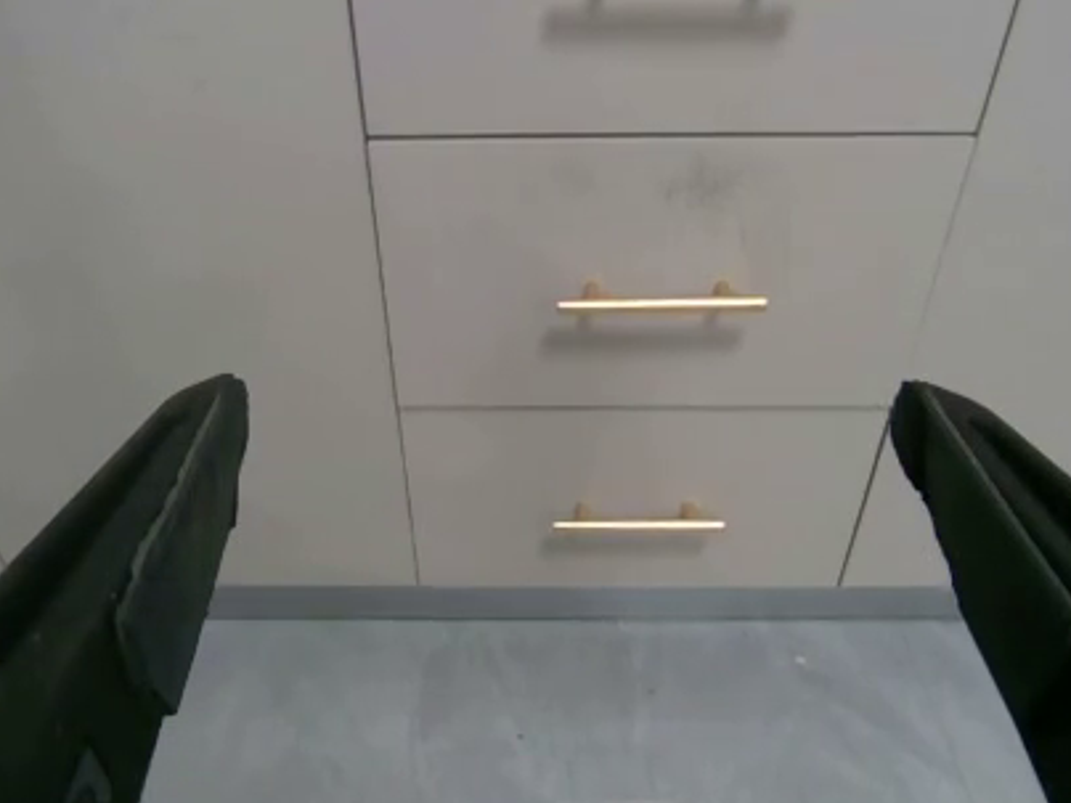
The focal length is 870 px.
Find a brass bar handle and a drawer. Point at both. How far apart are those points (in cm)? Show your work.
Brass bar handle: pixel (725, 298), depth: about 63.7 cm
Drawer: pixel (801, 218), depth: about 59.8 cm
Offset across the image: about 6.6 cm
Depth offset = 63.7 - 59.8 = 3.9 cm
Straight-line distance = sqrt(offset across the image^2 + depth offset^2) = sqrt(6.6^2 + 3.9^2) = 7.7 cm
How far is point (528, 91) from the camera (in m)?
0.547
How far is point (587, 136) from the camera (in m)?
0.565
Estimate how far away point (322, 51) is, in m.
0.535
